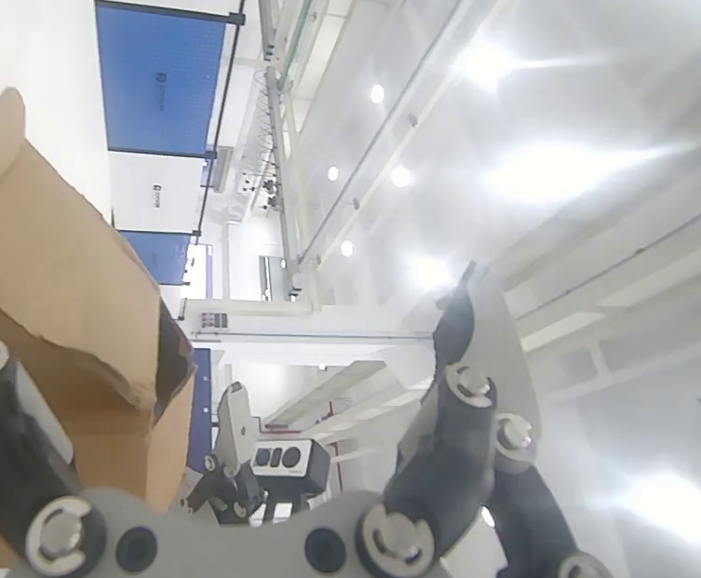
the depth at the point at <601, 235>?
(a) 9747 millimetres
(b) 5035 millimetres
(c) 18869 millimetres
b

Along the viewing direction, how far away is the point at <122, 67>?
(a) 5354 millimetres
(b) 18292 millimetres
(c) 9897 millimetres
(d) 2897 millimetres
d

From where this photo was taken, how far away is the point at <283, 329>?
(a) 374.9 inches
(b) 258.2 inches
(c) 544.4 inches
b

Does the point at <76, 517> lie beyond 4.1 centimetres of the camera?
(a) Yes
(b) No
a

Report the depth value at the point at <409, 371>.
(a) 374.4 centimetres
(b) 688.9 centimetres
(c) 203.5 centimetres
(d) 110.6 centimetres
b

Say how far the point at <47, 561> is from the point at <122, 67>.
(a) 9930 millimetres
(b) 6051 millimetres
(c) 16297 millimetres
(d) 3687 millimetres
d

